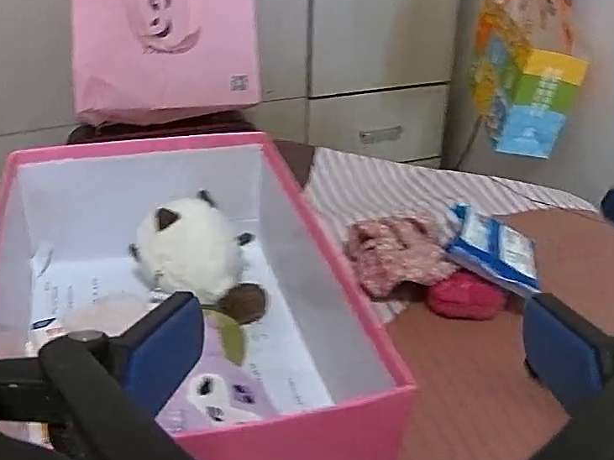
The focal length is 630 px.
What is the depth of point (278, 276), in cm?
48.1
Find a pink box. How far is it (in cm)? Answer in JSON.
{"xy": [351, 336], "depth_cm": 33.3}
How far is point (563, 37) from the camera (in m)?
0.99
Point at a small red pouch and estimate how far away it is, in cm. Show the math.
Location: (464, 298)
Opposite edges: (426, 291), (508, 299)
Span in pixels = sqrt((508 - 426)**2 + (299 - 291)**2) = 82 px
True span ~ 6.4 cm
Depth = focal length * true span / span in pixels = 630 * 6.4 / 82 = 49.2 cm
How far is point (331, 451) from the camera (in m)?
0.26
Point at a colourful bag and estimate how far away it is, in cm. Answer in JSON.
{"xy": [532, 96], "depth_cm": 97.9}
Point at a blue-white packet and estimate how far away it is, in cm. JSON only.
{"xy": [494, 252], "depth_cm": 48.5}
